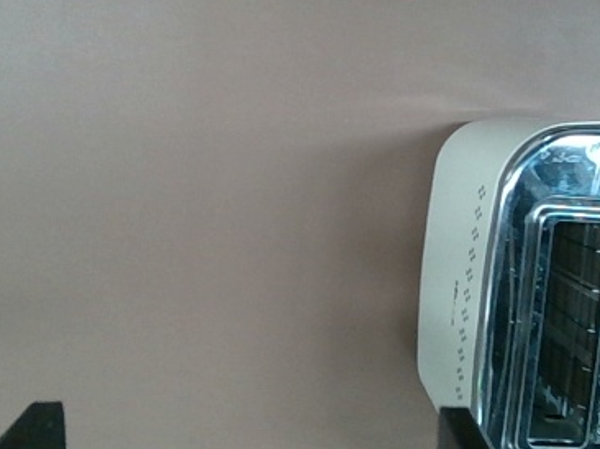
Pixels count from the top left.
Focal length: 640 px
[request] The toaster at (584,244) — how much sideways and how much up or down to line up? Use a full sentence.
[reply] The alignment correction needed for the toaster in the gripper frame is 185 millimetres to the right and 1 millimetre up.
[request] What's the z-distance of the toaster from the camera? Use a full sentence.
[reply] In this image, the depth of the toaster is roughly 381 millimetres.
